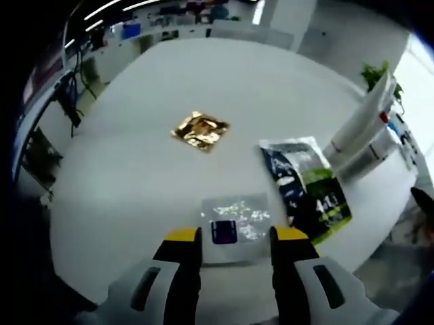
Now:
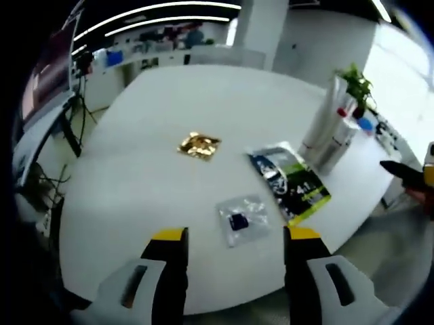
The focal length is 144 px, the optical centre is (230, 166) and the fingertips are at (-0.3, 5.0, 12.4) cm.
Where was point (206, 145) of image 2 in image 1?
[208, 130]
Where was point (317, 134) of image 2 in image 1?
[351, 136]
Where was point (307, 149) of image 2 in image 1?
[336, 151]
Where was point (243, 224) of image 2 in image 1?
[232, 237]
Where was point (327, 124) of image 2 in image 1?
[366, 128]
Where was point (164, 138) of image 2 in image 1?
[164, 120]
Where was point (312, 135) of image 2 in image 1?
[345, 136]
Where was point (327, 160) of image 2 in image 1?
[357, 171]
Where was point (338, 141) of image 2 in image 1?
[375, 152]
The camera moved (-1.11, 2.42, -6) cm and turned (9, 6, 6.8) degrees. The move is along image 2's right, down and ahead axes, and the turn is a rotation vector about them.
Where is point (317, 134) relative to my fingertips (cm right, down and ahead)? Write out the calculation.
Match in image 1: (351, 136)
Lens distortion: too large to triangulate
Depth by eye ≈ 23.2 cm
Right of the camera ≈ 16.3 cm
Down from the camera ≈ -6.1 cm
From the fingertips = (right, down, depth) - fingertips = (16.3, -6.1, 23.2) - (-0.3, 5.0, 12.4) = (16.6, -11.1, 10.8) cm
Between the fingers? no
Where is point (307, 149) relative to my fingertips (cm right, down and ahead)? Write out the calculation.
Match in image 1: (336, 151)
Lens distortion: too large to triangulate
Depth by eye ≈ 26.2 cm
Right of the camera ≈ 15.7 cm
Down from the camera ≈ -3.5 cm
From the fingertips = (right, down, depth) - fingertips = (15.7, -3.5, 26.2) - (-0.3, 5.0, 12.4) = (16.0, -8.5, 13.8) cm
Between the fingers? no
